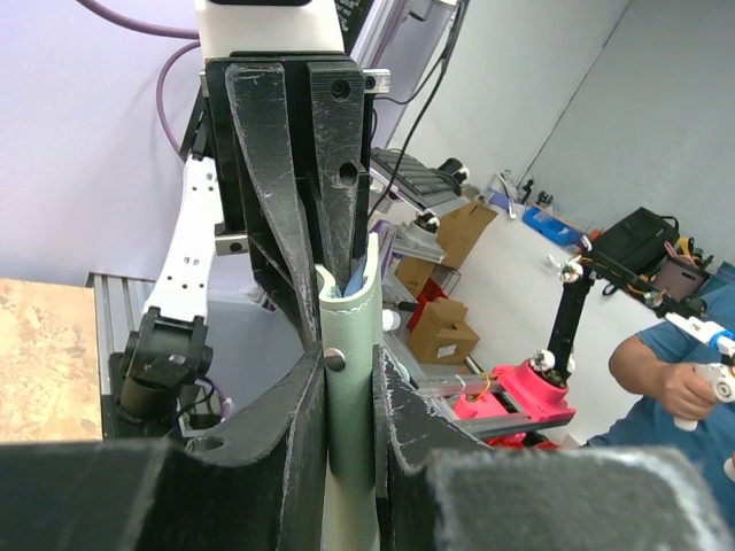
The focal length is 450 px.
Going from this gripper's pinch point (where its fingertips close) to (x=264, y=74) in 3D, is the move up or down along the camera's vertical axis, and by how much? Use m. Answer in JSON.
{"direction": "up", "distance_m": 0.103}

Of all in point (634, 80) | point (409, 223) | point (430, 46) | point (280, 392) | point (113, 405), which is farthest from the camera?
point (634, 80)

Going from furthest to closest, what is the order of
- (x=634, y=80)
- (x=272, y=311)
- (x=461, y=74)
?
(x=634, y=80) → (x=461, y=74) → (x=272, y=311)

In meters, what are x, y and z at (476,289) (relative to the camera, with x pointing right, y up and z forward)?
(0.683, -0.071, 3.029)

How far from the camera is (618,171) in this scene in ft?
8.721

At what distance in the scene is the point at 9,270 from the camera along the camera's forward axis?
0.652 metres

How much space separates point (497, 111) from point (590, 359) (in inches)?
61.10

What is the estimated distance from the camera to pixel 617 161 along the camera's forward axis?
2.671 m

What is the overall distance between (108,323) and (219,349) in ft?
0.535

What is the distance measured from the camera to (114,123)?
0.619 m

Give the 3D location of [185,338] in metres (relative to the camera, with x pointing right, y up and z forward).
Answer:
(-0.206, -0.064, 0.484)

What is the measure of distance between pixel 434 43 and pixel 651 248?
206.2 centimetres

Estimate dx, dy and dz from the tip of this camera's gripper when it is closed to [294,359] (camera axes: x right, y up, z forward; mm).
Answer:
(-131, -116, 630)

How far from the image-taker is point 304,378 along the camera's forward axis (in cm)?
10.8

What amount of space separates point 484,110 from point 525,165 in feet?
2.064

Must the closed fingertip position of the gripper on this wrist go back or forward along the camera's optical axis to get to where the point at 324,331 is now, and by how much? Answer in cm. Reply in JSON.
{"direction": "back", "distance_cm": 2.7}

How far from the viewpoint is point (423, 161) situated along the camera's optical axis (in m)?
2.675

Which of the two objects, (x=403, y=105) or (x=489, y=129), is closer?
(x=403, y=105)

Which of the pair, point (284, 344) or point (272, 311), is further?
point (272, 311)

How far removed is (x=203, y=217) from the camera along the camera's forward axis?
0.514m

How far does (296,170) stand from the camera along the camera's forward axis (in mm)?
184

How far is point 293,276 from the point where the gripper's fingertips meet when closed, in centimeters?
4.4

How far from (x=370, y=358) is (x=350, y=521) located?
0.145ft

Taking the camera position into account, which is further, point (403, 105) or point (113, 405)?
point (403, 105)

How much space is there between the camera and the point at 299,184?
0.183 meters

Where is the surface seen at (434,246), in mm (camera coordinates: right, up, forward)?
(224, 124, 1681)

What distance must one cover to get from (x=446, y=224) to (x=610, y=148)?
3.590 feet
